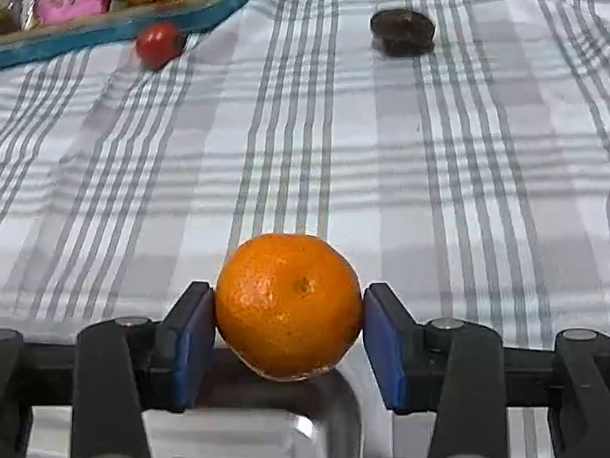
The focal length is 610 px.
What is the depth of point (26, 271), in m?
0.303
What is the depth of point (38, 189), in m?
0.353
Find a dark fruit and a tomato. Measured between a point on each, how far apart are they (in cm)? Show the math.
Dark fruit: at (402, 32), depth ≈ 38.0 cm
Tomato: at (158, 44), depth ≈ 42.3 cm
Difference across the image ≈ 16.6 cm
Depth difference = 42.3 − 38.0 = 4.3 cm
Straight-line distance = √(difference across the image² + depth difference²) = √(16.6² + 4.3²) = 17.1 cm
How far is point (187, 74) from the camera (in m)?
0.420
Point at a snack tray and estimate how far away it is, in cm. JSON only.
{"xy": [107, 34], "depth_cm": 46.0}
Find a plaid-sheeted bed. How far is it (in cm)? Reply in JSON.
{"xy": [359, 152], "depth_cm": 33.2}
